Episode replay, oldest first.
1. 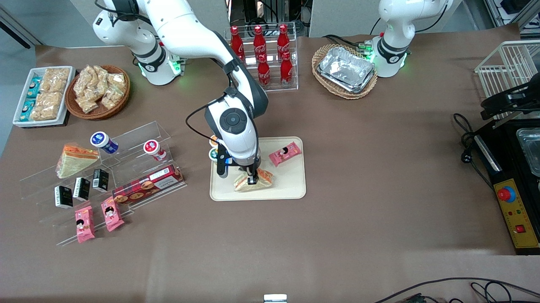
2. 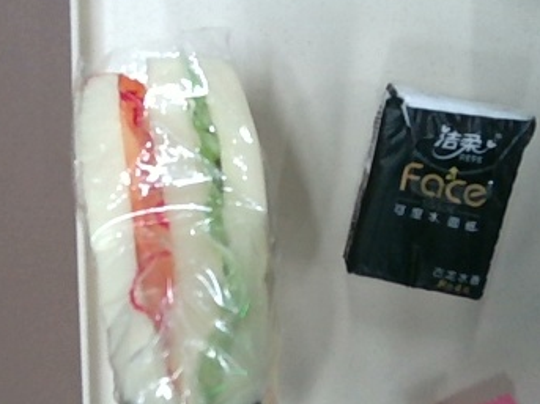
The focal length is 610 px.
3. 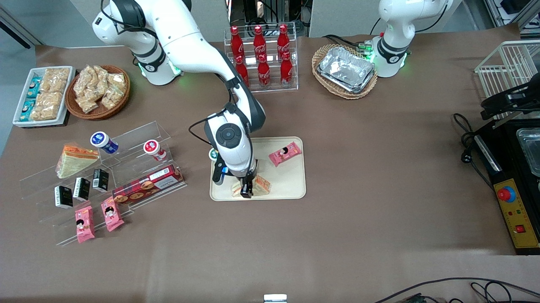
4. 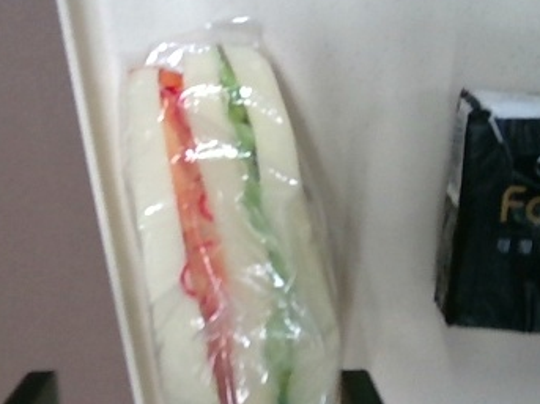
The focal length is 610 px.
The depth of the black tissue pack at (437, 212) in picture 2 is 0.224 m.
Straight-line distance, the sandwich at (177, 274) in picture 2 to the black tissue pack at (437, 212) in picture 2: 0.119 m.
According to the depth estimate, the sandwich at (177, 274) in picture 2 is 0.139 m from the camera.
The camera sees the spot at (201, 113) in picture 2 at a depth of 0.161 m.
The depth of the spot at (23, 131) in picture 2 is 0.256 m.
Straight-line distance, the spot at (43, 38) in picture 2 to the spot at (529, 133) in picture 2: 0.194 m.
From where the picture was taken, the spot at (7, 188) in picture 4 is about 0.222 m away.
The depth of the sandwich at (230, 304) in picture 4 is 0.147 m.
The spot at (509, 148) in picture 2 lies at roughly 0.217 m from the camera.
